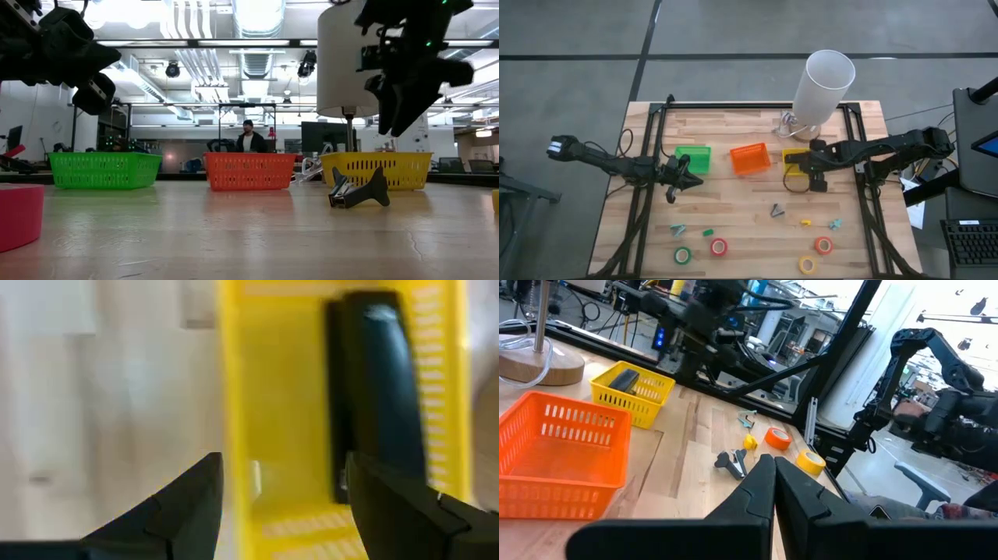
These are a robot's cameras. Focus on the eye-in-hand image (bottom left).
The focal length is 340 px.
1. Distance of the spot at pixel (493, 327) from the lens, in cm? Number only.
22.0
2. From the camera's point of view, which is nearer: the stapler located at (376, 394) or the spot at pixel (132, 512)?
spot at pixel (132, 512)
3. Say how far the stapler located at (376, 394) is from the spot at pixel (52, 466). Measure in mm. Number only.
166
